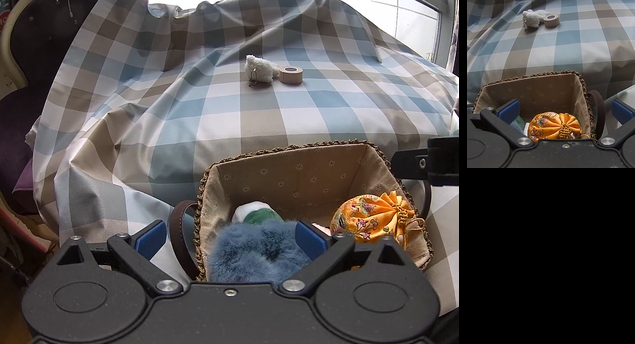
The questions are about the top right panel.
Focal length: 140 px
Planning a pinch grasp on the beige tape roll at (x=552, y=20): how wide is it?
The beige tape roll at (x=552, y=20): about 4.7 cm.
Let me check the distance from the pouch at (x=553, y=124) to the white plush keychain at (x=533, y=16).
Roughly 32.2 cm.
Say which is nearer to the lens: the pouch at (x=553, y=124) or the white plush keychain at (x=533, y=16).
Going with the pouch.
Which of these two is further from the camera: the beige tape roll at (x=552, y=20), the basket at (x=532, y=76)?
Looks like the beige tape roll.
